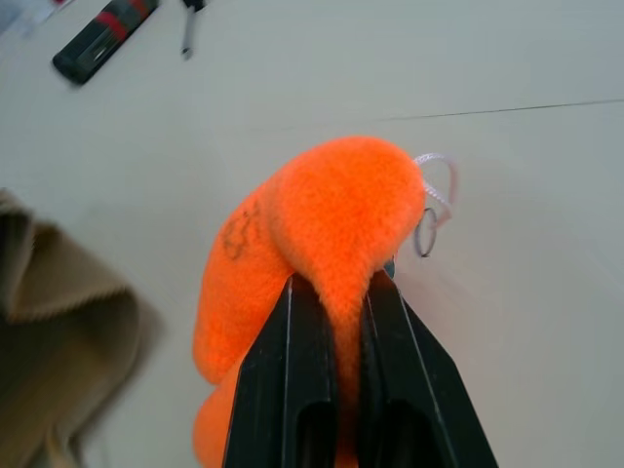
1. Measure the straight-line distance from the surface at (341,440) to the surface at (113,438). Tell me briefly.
Just about 150 millimeters.
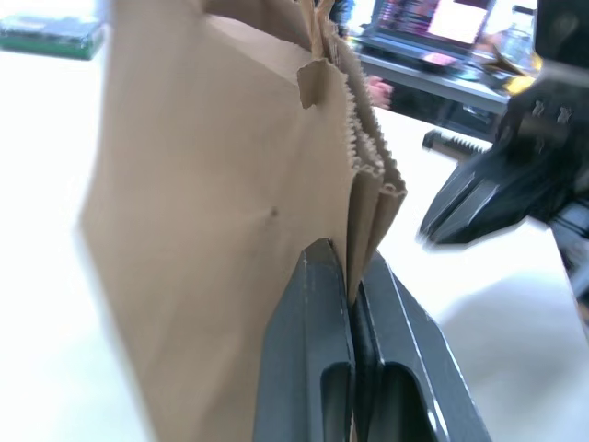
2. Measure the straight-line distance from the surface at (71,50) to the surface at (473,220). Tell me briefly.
Just about 527 millimeters.
